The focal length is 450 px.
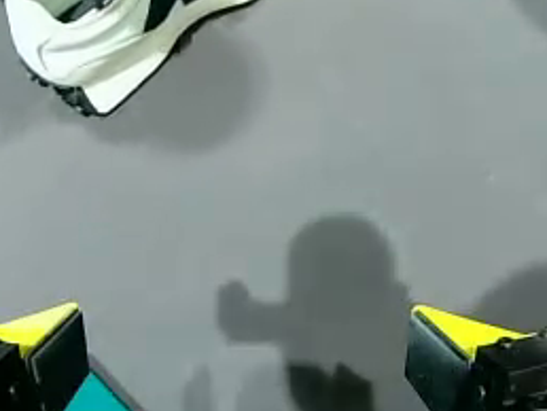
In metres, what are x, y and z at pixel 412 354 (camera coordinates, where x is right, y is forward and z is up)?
(0.036, 0.109, -0.040)

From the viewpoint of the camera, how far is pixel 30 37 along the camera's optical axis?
0.253 meters

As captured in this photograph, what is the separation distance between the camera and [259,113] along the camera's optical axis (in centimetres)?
33.5

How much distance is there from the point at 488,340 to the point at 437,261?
0.748 ft

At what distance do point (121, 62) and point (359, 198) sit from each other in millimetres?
204

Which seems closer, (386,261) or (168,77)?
(386,261)

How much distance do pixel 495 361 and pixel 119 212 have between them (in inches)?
11.77

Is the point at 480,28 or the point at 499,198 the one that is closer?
the point at 499,198

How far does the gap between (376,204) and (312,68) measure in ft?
0.383

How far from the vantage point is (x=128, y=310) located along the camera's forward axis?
1.025 feet

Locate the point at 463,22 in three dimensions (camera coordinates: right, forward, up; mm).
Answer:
(165, 339, 154)

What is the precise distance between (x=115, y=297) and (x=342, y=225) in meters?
0.173

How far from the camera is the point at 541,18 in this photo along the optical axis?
1.102ft

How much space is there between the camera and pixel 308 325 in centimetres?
30.3

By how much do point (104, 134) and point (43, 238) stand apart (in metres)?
0.099

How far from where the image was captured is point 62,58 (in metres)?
0.273

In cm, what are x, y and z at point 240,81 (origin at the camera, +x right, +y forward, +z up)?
(-2.6, 34.1, 9.7)

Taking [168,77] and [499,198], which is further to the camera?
[168,77]

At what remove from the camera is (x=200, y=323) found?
308mm

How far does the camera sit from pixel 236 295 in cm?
31.0

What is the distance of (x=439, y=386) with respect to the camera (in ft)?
0.304
